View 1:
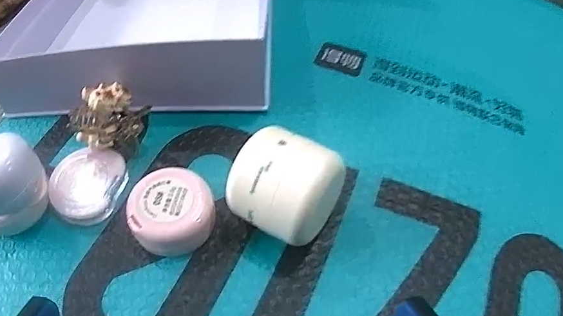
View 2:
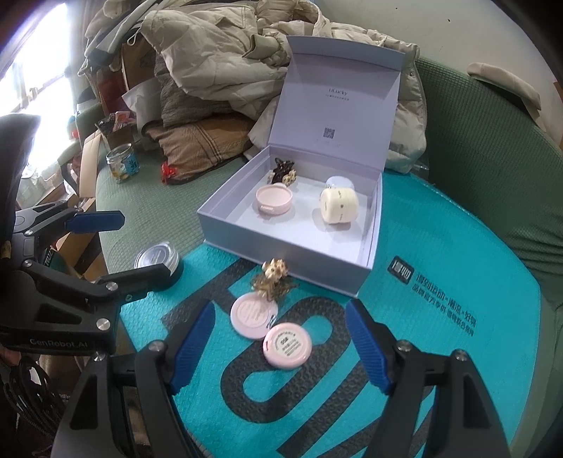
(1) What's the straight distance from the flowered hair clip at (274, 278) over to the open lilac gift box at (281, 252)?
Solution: About 4 cm
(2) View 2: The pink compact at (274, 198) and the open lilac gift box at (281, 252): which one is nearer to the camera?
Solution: The open lilac gift box
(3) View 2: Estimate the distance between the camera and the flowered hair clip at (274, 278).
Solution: About 22 cm
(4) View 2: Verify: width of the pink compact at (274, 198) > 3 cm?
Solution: Yes
